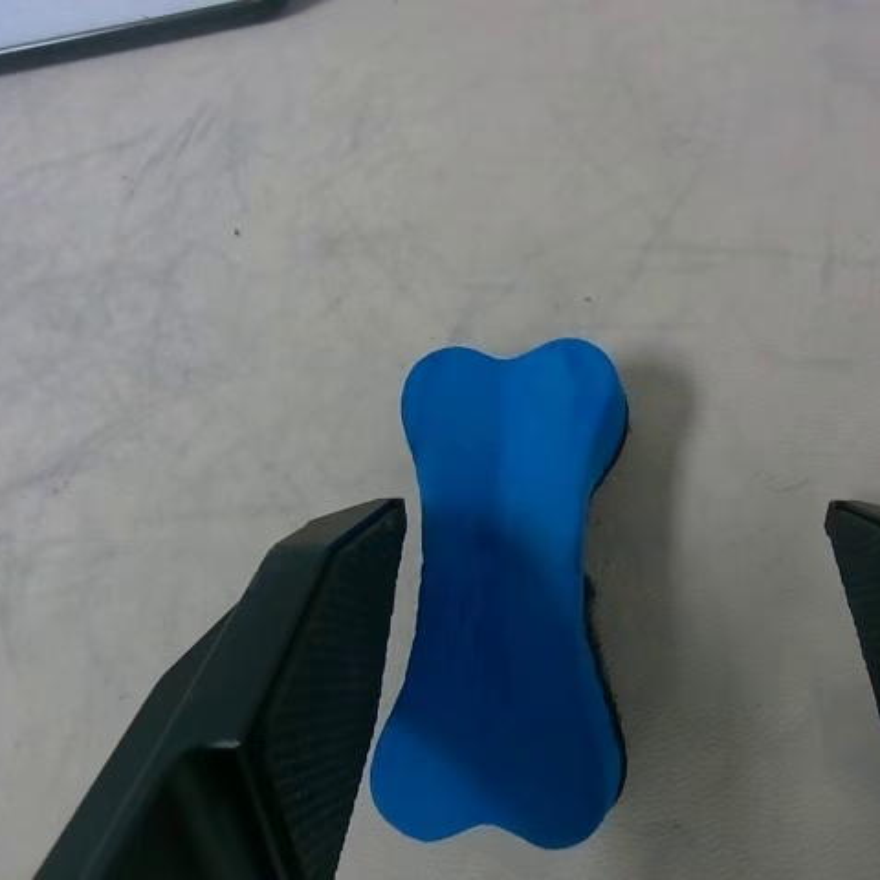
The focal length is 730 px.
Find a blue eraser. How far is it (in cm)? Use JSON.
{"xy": [501, 734], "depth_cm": 9.3}
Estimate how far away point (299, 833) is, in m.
0.06
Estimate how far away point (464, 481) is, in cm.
10.7
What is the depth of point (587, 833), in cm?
8.9
